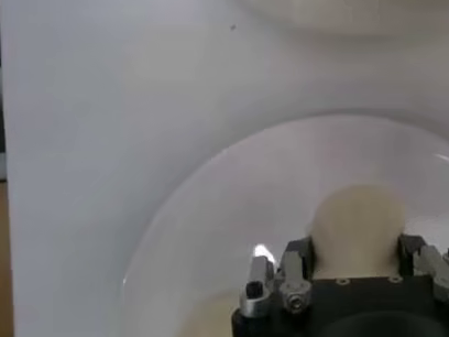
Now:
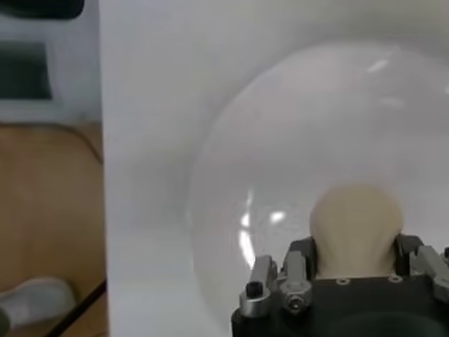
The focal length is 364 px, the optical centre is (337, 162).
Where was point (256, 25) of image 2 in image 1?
[201, 95]
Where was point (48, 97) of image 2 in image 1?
[6, 149]
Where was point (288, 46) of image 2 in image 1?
[241, 118]
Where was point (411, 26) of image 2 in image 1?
[387, 85]
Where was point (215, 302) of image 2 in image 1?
out of view
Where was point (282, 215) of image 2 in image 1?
hidden
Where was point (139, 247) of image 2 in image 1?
out of view
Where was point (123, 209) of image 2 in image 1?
[39, 330]
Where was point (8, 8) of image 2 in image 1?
out of view
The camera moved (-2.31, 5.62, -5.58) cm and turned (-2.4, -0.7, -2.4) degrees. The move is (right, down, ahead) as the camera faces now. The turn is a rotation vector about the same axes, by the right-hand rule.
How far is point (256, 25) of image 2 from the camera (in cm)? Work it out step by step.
Match in image 1: (201, 95)
Lens distortion: small
Without the rotation = (201, 95) rotated by (2.4, 0.7, 2.4) degrees = (208, 74)
Shift in y = 74 - 25 = 49 px
Pixels from centre = 74 - 162 = -88 px
Depth = (focal length · move down - pixels from centre · move ahead) / shift = (364 · 5.62 - (-88) · (-5.58)) / 49 = (2045.68 - 491.04) / 49 = 1554.64 / 49 = 31.7 cm
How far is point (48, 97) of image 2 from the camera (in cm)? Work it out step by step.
Match in image 1: (6, 149)
Lens distortion: too large to triangulate
Depth ≈ 75.9 cm
